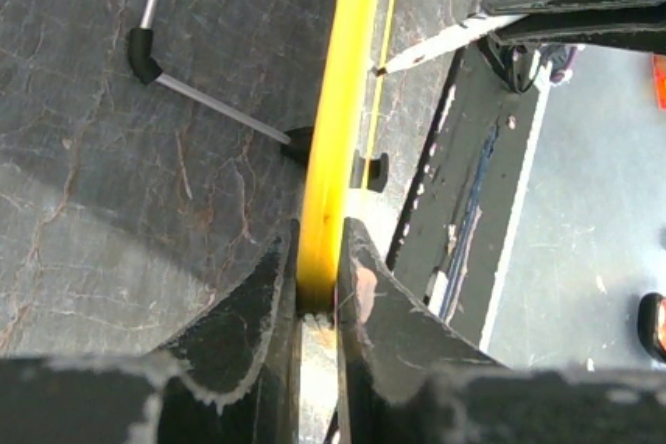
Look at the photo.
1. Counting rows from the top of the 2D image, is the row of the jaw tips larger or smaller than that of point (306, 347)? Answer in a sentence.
The row number is smaller for the jaw tips.
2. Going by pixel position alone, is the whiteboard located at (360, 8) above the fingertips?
Yes.
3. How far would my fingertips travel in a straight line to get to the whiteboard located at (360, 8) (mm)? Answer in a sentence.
It measures 57 mm.
